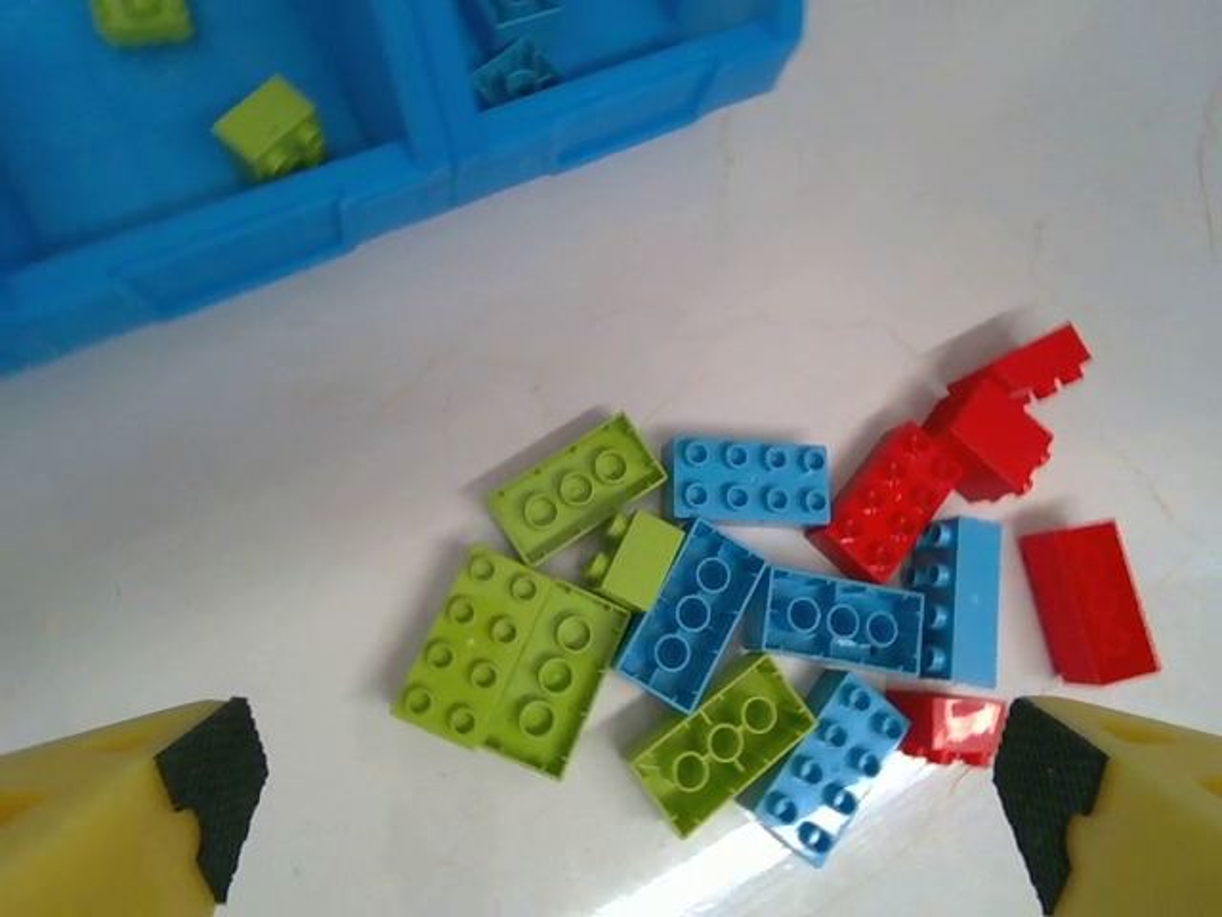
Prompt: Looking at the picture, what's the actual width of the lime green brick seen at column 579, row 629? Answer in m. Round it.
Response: Approx. 0.03 m

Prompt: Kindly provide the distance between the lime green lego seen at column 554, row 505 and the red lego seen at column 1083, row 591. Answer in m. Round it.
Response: Approx. 0.22 m

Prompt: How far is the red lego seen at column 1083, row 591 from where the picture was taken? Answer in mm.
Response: Approx. 305 mm

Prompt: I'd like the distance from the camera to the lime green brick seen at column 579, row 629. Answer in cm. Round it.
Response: Approx. 27 cm

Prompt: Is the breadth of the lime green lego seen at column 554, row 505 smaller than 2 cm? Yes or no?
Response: No

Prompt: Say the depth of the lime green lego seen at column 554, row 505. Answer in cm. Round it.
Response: Approx. 28 cm

